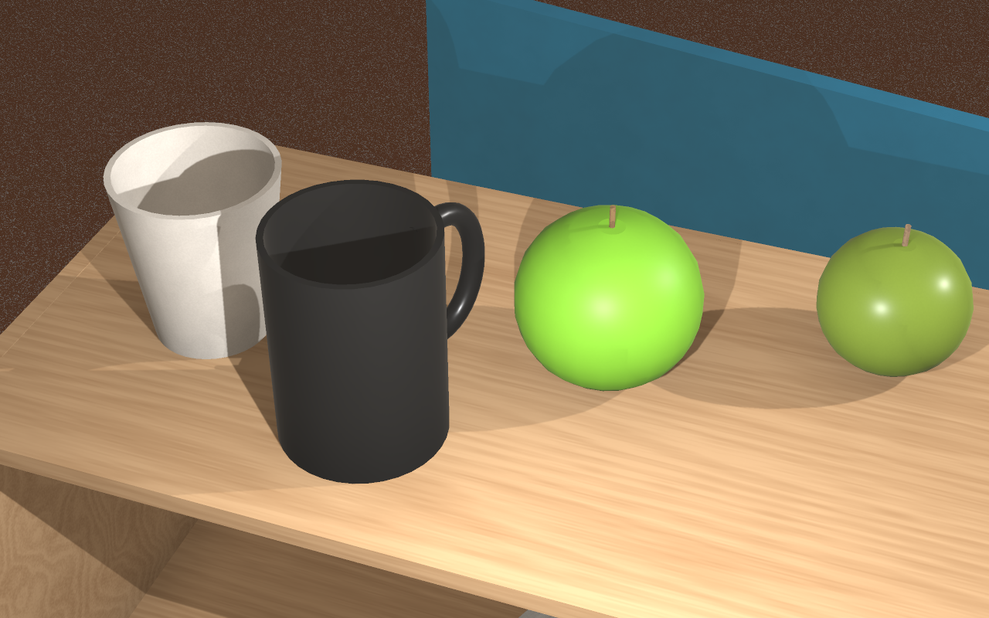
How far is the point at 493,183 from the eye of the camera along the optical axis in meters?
1.585

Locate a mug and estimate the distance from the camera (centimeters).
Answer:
[365,336], 63.5 centimeters

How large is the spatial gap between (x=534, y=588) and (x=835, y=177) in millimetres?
826

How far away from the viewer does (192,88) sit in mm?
3430

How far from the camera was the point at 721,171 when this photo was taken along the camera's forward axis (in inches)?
56.77

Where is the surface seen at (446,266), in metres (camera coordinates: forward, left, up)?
(0.802, 0.023, 0.021)

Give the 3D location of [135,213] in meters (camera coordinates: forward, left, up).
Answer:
(0.690, 0.151, 0.040)

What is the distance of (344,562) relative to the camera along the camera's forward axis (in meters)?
0.961

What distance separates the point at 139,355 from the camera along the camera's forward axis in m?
0.749

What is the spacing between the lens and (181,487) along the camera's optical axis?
682 mm

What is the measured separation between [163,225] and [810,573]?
30.1 cm

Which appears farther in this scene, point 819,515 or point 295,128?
point 295,128

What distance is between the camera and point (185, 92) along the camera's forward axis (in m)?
3.418

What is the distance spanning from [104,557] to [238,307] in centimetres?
22.6

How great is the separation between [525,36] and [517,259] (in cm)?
69.7

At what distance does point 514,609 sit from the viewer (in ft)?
3.061

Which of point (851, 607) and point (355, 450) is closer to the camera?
point (851, 607)
